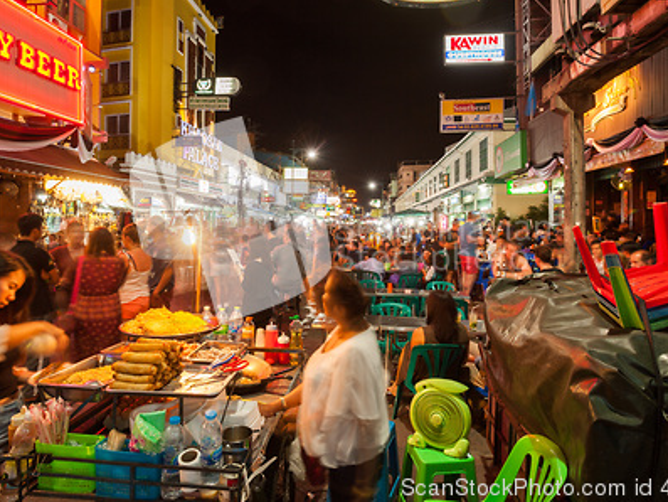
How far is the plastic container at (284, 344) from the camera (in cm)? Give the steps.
Opposite edges: (283, 332), (284, 364)
Actual size ≈ 31.5 cm
Size in the image = √((284 − 283)² + (364 − 332)²) = 32 px
Focal length ≈ 450 px
Distance = focal length × actual size ÷ size in the image = 450 × 31.5 ÷ 32 = 443.0 cm
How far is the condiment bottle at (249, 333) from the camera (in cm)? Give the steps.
Opposite edges: (249, 316), (247, 346)
Actual size ≈ 29.5 cm
Size in the image = √((249 − 247)² + (346 − 316)²) = 30 px
Distance = focal length × actual size ÷ size in the image = 450 × 29.5 ÷ 30 = 442.5 cm
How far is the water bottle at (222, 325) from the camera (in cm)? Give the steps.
Opposite edges: (222, 306), (222, 339)
Actual size ≈ 31.6 cm
Size in the image = 339 − 306 = 33 px
Distance = focal length × actual size ÷ size in the image = 450 × 31.6 ÷ 33 = 430.9 cm
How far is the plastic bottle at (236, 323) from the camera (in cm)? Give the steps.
Opposite edges: (238, 306), (233, 340)
Actual size ≈ 34.2 cm
Size in the image = √((238 − 233)² + (340 − 306)²) = 34 px
Distance = focal length × actual size ÷ size in the image = 450 × 34.2 ÷ 34 = 452.6 cm
